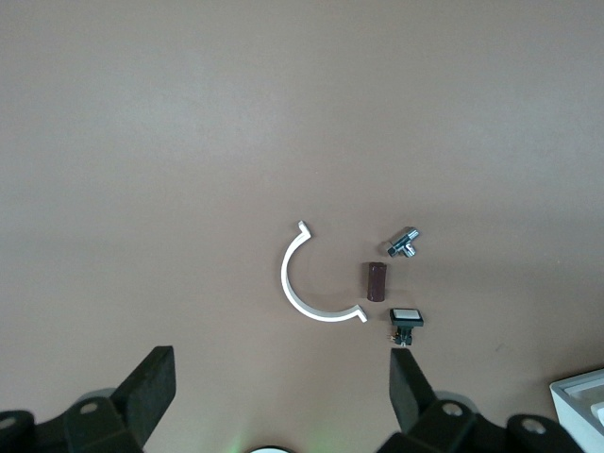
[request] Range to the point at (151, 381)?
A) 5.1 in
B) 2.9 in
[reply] A) 5.1 in
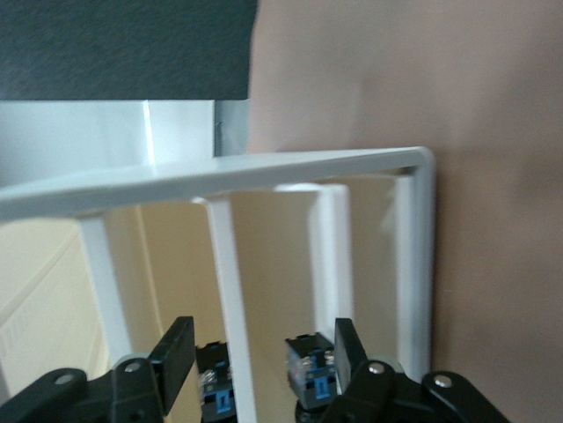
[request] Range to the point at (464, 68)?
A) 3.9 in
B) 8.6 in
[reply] B) 8.6 in
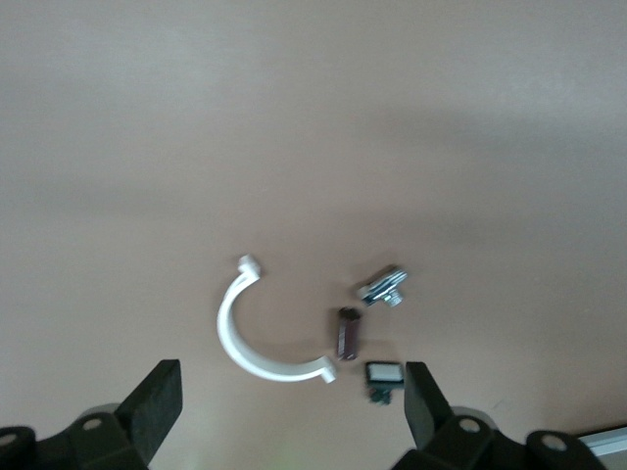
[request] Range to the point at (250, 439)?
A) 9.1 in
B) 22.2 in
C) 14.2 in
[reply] B) 22.2 in
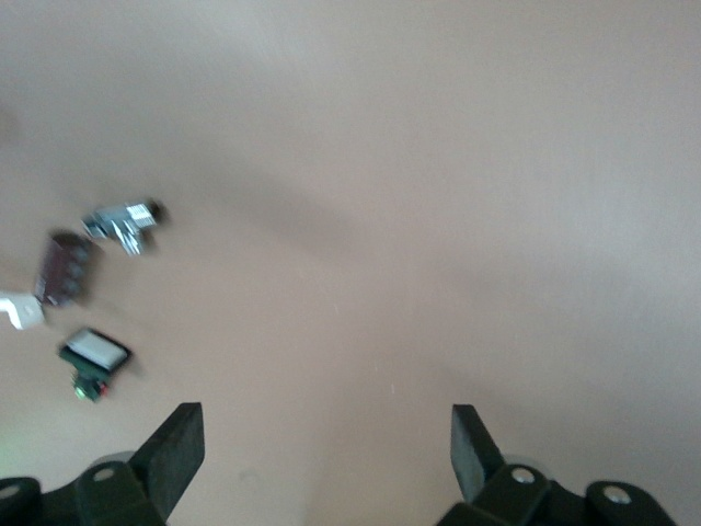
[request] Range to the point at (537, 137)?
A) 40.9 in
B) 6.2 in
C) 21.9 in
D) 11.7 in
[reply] D) 11.7 in
